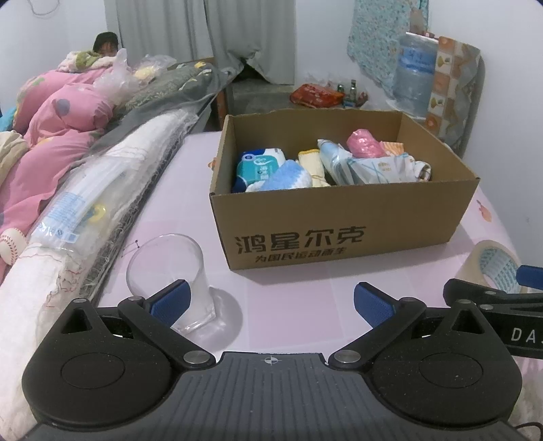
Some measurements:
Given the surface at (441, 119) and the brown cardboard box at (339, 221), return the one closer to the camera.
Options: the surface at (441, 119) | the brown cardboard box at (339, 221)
the brown cardboard box at (339, 221)
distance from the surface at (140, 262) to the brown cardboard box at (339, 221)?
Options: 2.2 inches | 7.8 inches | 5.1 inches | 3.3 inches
7.8 inches
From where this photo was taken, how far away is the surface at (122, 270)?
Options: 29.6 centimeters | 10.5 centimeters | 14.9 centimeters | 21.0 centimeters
29.6 centimeters
